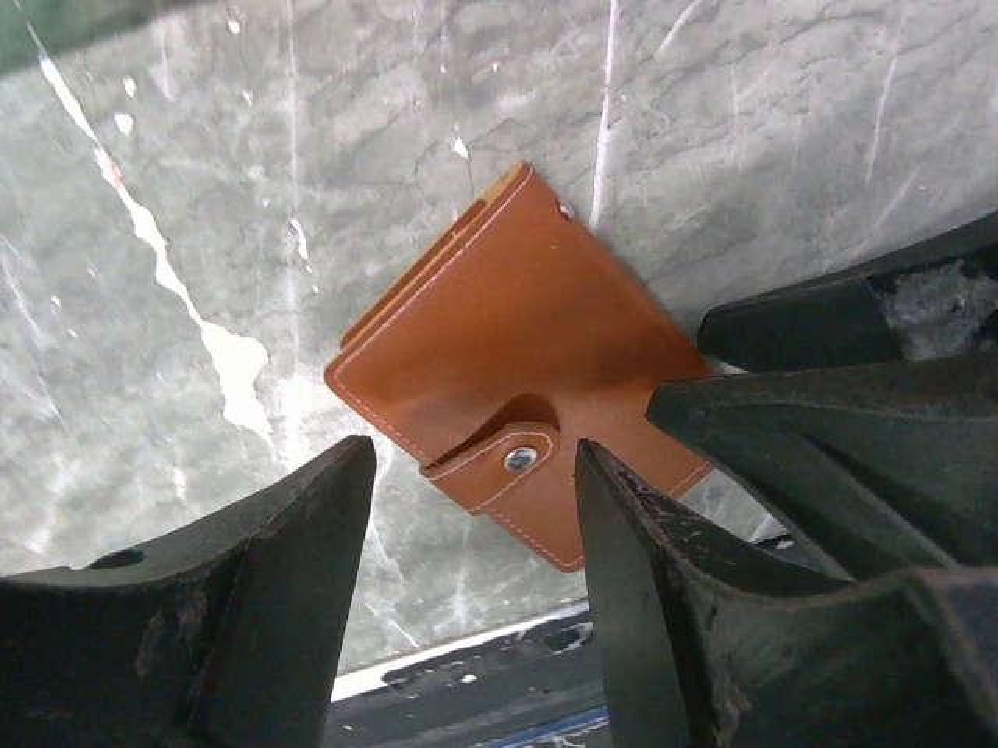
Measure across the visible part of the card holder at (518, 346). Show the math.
Real size: about 8.0 cm
Edge pixels: (439, 488), (641, 286)
Size in pixels = sqrt((641 - 439)^2 + (488 - 286)^2) = 286 px
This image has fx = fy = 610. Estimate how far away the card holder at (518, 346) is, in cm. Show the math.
Depth = focal length * real size / size in pixels = 610 * 8.0 / 286 = 17.1 cm
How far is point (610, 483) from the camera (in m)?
0.11
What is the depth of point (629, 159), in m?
0.16
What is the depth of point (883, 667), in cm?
3.8
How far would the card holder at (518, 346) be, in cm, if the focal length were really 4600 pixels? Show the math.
Depth = focal length * real size / size in pixels = 4600 * 8.0 / 286 = 128.7 cm
